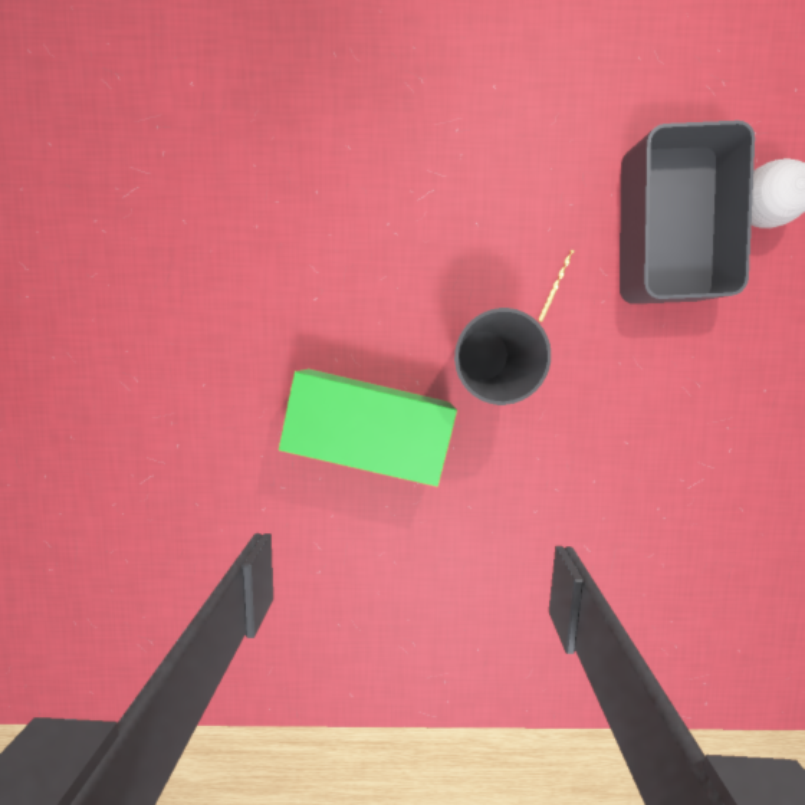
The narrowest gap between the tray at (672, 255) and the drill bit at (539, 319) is 4.6 cm.
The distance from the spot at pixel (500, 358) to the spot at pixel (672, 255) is 19.3 cm.
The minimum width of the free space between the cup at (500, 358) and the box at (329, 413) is 2.2 cm.
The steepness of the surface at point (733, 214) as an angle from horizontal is 90°.
